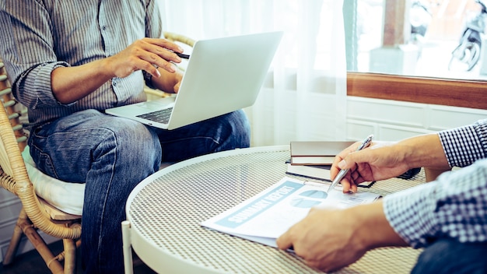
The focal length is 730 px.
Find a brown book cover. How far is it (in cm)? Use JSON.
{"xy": [316, 152], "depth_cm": 142.1}
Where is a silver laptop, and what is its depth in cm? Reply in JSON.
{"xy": [211, 82], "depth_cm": 142.5}
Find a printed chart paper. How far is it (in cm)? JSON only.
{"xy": [281, 209], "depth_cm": 121.2}
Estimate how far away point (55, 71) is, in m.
1.510
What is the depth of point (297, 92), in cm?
186.1
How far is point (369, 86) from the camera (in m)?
1.798
